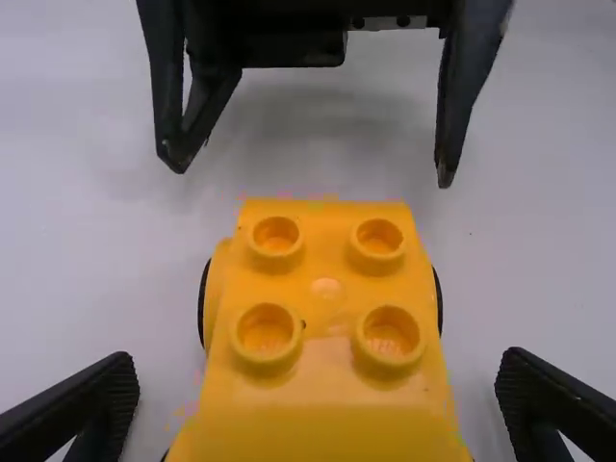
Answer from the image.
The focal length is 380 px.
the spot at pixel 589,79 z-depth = 23.4 cm.
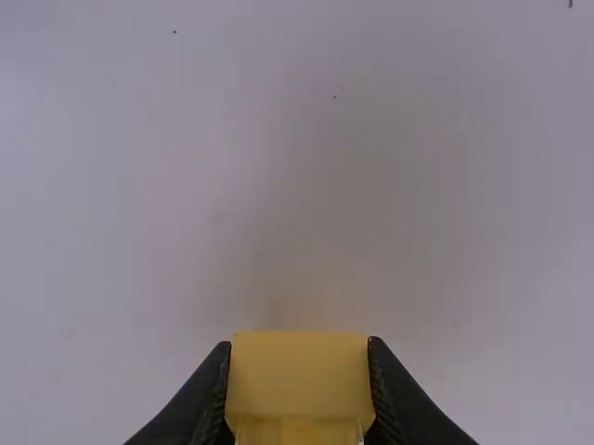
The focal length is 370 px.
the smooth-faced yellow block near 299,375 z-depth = 8.1 cm.
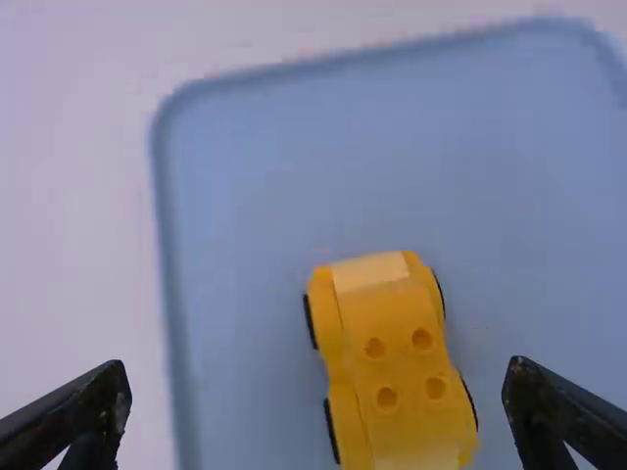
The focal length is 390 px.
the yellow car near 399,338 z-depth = 13.2 cm.
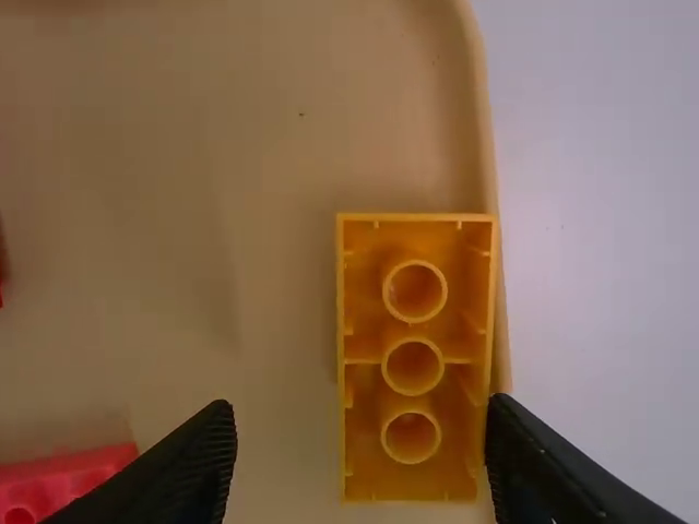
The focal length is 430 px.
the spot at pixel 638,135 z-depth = 10.5 cm.
